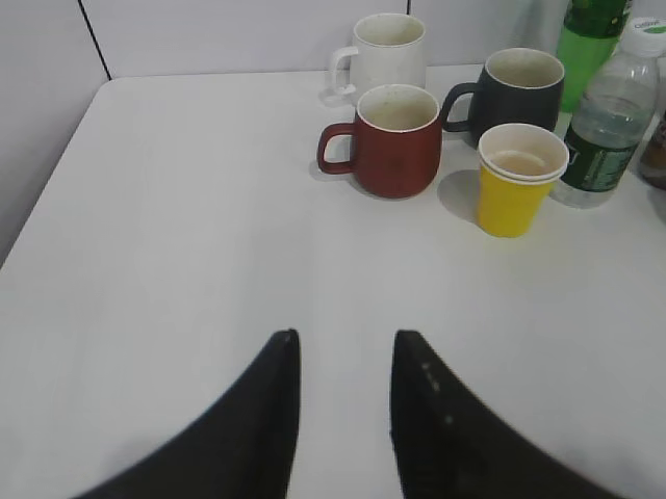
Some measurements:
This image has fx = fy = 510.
In gripper coordinates, the vertical delta from the gripper's pointing axis to the bottle at (611, 120) is 1cm up.
In gripper coordinates, the vertical delta from the gripper's pointing axis to the white cap at (643, 38) is 7cm up.
In the left-right direction, the bottle at (611, 120) is displaced from the claw by 23cm right.
The forward distance from the fingertips along the gripper's pointing direction to the bottle at (611, 120) is 34cm.
The approach-axis offset between the TCP and the white cap at (643, 38) is 31cm.
